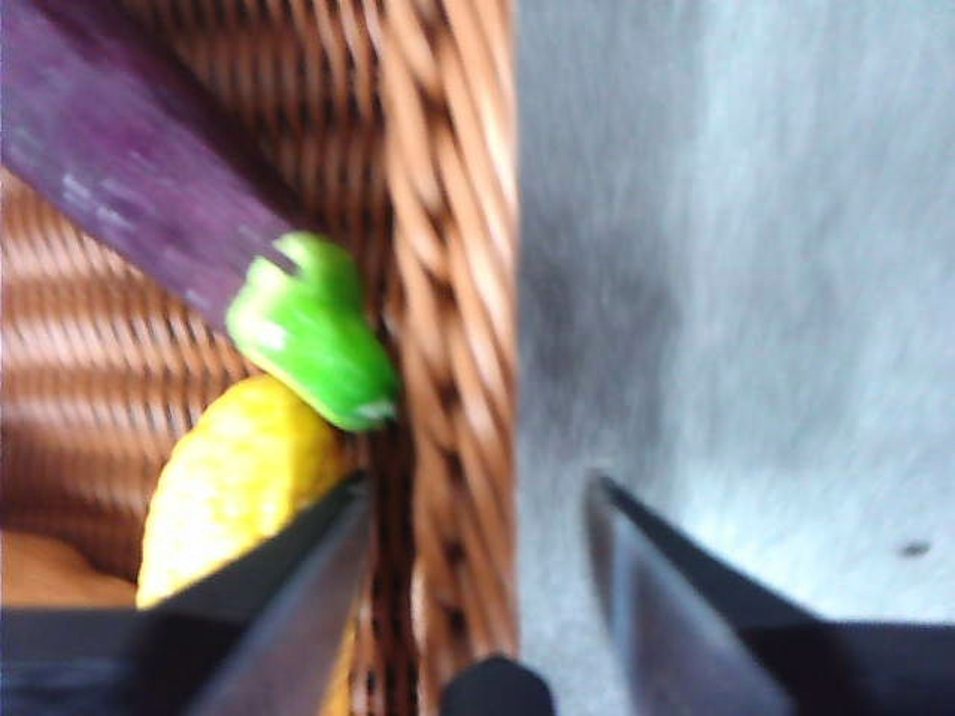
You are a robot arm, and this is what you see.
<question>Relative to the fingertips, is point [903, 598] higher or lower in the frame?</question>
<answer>Lower</answer>
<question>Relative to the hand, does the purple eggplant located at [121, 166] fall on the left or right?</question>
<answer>Left</answer>
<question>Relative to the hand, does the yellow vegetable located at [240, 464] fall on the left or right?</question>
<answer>Left</answer>
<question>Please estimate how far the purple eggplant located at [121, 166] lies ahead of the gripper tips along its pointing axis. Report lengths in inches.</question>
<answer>0.2 inches</answer>
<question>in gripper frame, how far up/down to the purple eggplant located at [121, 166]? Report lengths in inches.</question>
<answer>Up: 2.4 inches</answer>
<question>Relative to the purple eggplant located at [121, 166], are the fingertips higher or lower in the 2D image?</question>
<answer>Lower</answer>
